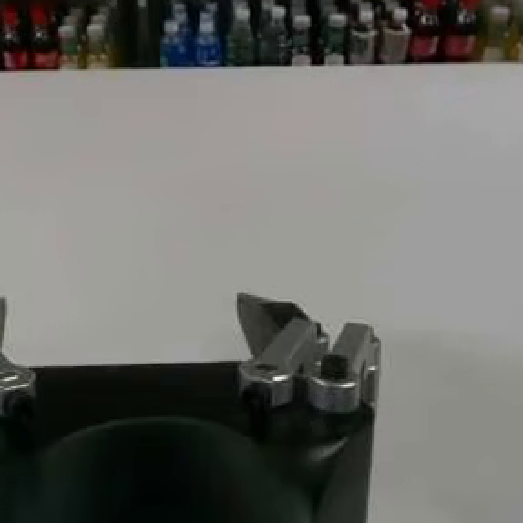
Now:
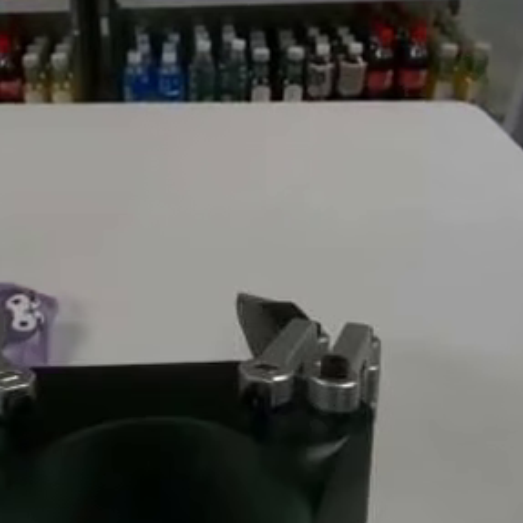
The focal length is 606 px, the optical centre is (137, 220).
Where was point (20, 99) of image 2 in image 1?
[54, 68]
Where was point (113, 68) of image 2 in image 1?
[151, 39]
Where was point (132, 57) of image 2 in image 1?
[168, 26]
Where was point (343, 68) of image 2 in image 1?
[387, 35]
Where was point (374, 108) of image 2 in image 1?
[425, 71]
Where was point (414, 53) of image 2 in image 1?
[462, 19]
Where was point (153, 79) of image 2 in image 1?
[190, 49]
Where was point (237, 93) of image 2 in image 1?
[276, 63]
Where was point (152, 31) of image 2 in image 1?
[189, 1]
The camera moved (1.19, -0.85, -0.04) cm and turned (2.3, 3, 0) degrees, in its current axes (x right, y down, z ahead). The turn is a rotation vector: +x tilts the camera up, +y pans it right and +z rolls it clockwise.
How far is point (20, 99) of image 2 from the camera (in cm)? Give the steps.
Same point in image 1: (54, 68)
Lens distortion: small
Corrected for the turn = (54, 68) rotated by (-2.3, -3, 0) degrees = (22, 92)
Disparity in y = 92 - 99 = -7 px, too small to triangulate
Depth ~ 153.4 cm
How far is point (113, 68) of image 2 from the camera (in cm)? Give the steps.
Same point in image 1: (151, 39)
Lens distortion: small
Corrected for the turn = (151, 39) rotated by (-2.3, -3, 0) degrees = (119, 65)
Disparity in x = 119 - 113 = 6 px, too small to triangulate
Depth ~ 145.4 cm
